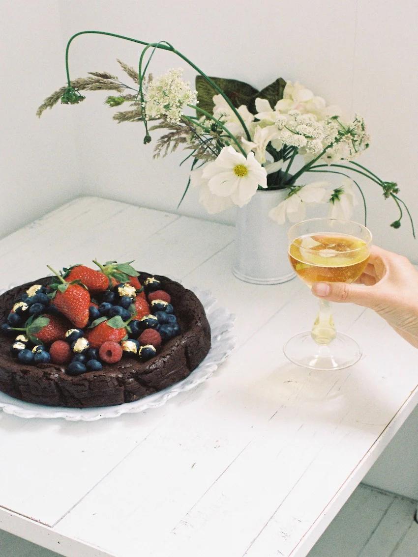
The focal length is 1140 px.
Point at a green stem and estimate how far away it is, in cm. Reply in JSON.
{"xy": [162, 47], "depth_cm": 111.9}
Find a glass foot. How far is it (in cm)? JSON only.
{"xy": [322, 352], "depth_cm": 111.7}
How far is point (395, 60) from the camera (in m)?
1.21
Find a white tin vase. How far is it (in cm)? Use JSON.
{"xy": [261, 241], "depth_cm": 123.5}
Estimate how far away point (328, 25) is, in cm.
123.7
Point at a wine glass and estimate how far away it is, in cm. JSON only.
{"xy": [327, 266], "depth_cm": 103.0}
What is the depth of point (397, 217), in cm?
128.7
